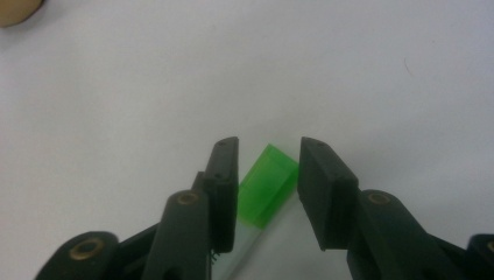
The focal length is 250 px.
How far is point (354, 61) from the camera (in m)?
0.150
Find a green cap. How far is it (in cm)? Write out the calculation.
Pixel: (268, 183)
Edges: (243, 220), (288, 156)
Size in the image = sqrt((288 - 243)^2 + (220 - 156)^2) = 78 px
Physical size ≈ 4.4 cm
Distance from the camera = focal length * physical size / size in the image = 250 * 4.4 / 78 = 14.1 cm
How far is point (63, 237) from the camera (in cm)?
18.4
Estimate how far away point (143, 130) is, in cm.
17.7
